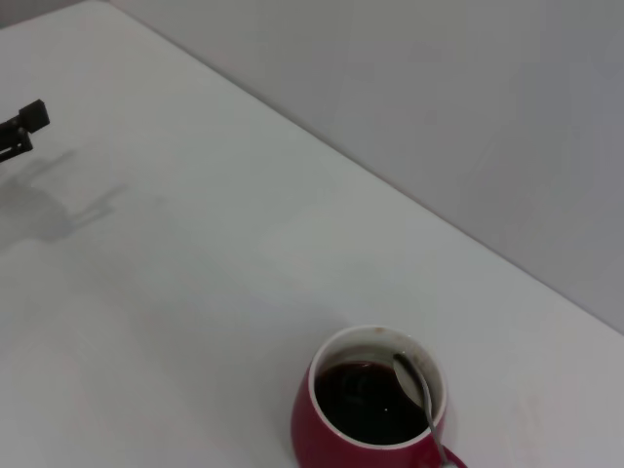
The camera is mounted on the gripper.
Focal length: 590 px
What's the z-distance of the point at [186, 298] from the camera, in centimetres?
~46.3cm.

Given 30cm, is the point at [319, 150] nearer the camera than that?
No.

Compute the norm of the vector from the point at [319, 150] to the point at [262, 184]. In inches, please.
~3.0in.

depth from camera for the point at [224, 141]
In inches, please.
~23.3in.

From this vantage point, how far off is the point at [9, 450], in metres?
~0.375m.

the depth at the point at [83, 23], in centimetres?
~71.1cm.

